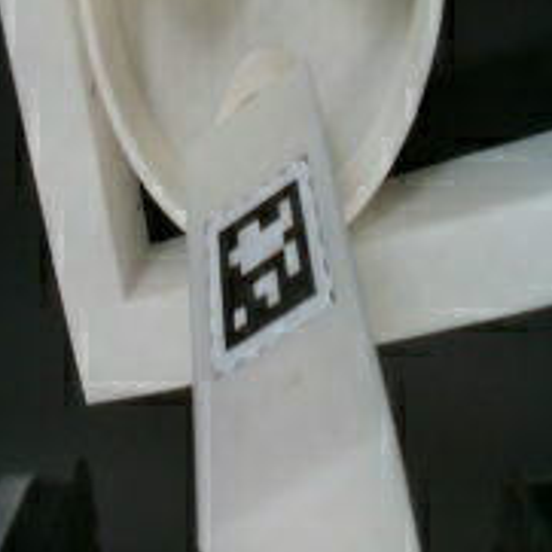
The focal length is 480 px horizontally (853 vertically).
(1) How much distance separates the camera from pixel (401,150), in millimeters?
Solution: 170 mm
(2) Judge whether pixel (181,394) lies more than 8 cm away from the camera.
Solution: yes
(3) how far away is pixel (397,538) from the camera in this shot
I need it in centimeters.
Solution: 8.8 cm
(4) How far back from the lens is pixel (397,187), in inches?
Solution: 6.5 in
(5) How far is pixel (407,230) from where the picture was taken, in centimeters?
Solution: 14.5 cm
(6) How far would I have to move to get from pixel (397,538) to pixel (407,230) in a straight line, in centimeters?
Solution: 6.8 cm
